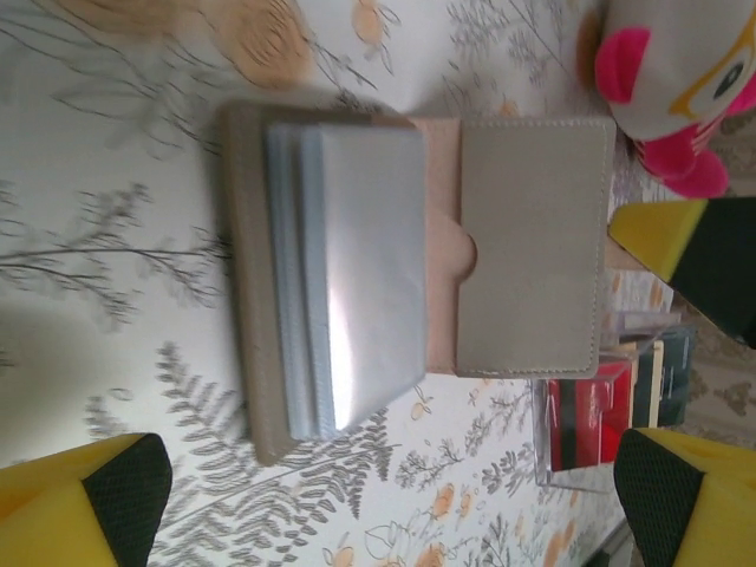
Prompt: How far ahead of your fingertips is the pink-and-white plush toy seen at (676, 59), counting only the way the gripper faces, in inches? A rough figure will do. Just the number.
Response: 9

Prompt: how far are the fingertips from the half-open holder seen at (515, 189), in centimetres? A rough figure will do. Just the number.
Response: 12

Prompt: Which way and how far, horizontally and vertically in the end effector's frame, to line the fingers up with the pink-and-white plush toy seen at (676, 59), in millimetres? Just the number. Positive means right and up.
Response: [164, 74]

